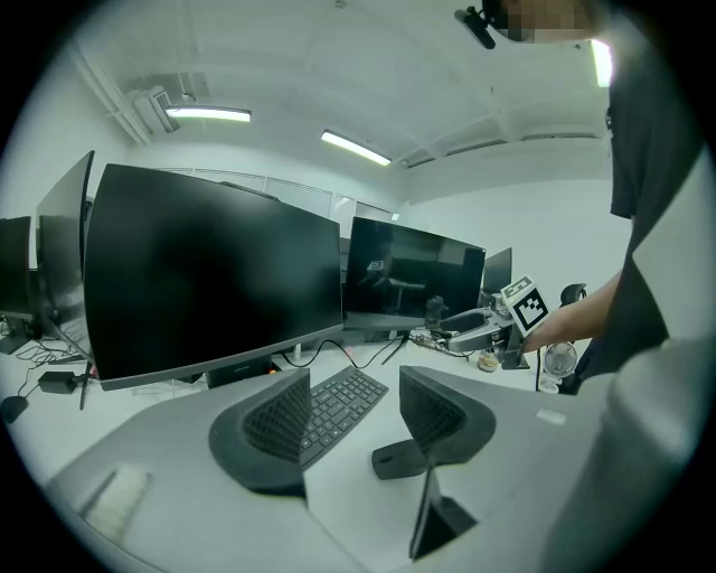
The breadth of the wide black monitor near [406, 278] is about 358 mm.
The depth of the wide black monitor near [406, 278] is 570 mm.
